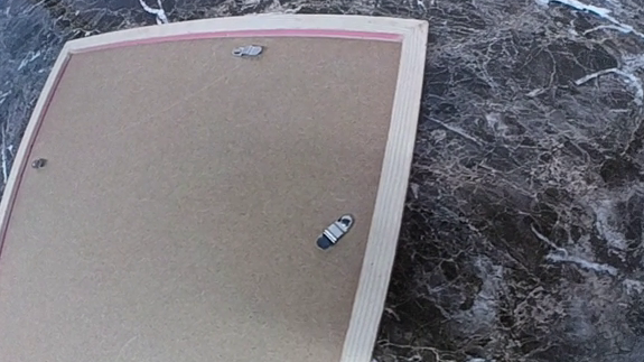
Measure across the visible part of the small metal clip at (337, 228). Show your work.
Actual size ≈ 2.3 cm
Edges: (319, 247), (351, 215)
Size in pixels = √((351 − 319)² + (247 − 215)²) = 45 px
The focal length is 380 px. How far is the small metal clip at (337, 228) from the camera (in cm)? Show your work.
Depth = focal length × actual size ÷ size in pixels = 380 × 2.3 ÷ 45 = 19.4 cm
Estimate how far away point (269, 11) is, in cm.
26.1
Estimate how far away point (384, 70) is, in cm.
20.9
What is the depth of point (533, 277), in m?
0.176
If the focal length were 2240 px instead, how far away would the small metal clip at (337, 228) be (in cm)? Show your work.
Depth = focal length × actual size ÷ size in pixels = 2240 × 2.3 ÷ 45 = 114.5 cm
